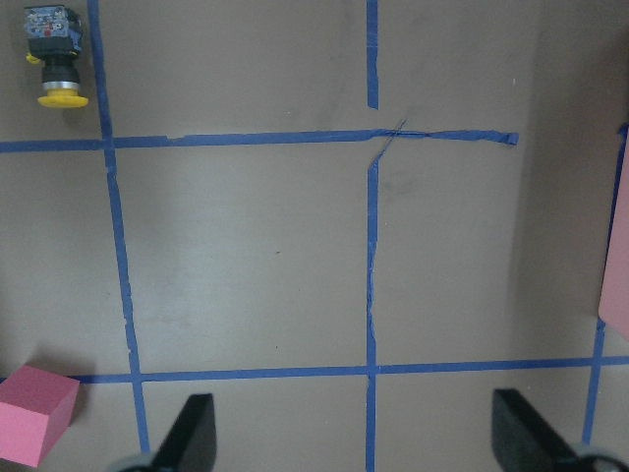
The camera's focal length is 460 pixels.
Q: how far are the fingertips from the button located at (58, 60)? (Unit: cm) Approximately 37.3 centimetres.
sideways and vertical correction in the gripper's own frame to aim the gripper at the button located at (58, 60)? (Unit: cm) 22.8 centimetres left / 18.1 centimetres up.
